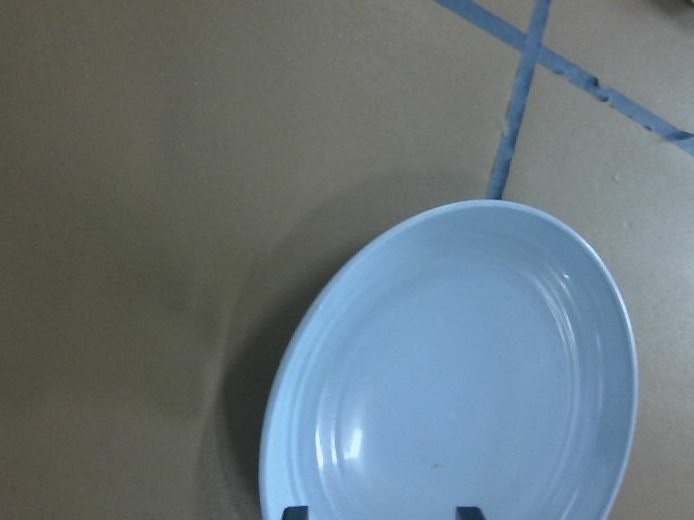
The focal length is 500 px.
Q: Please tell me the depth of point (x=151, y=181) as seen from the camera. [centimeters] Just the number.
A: 18.2
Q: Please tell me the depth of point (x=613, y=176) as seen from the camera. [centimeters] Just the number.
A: 28.5
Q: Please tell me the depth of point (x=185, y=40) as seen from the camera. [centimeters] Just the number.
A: 18.5
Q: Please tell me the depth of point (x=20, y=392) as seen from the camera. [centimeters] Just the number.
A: 16.8
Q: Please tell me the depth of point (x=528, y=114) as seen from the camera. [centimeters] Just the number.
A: 25.7
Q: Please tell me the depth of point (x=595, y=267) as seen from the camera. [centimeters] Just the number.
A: 24.7
